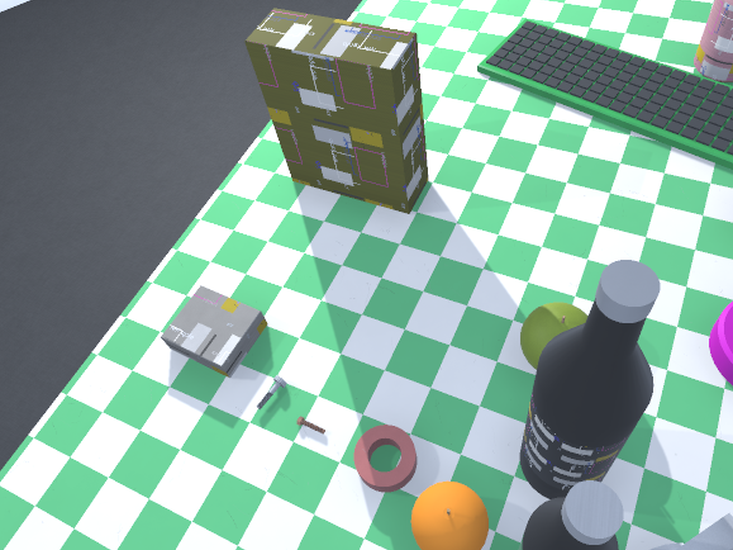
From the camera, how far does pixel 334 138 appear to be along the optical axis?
70.5 cm

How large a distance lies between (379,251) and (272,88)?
22.2cm

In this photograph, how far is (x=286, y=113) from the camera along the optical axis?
0.708m

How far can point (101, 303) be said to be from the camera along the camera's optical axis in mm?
1523

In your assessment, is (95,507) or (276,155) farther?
(276,155)

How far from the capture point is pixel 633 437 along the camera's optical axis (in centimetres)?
57.0

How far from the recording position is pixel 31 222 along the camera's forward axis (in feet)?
5.636

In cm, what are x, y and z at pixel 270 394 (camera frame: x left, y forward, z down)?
(9.9, 63.8, 12.4)

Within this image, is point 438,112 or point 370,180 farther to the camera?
point 438,112

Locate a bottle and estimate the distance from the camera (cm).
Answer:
[590, 385], 37.9 cm

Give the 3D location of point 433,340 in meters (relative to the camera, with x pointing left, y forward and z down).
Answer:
(-0.072, 0.656, 0.070)

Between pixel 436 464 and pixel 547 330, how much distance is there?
0.165 meters

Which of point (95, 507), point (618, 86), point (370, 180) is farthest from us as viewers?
point (618, 86)

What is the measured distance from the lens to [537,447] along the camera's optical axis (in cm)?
48.3

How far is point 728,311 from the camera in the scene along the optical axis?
0.590 metres

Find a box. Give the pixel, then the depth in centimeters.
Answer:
[215, 331], 66.7 centimeters

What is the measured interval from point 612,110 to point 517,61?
0.521 ft

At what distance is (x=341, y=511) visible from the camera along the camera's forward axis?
0.571m

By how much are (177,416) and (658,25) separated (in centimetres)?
85.3
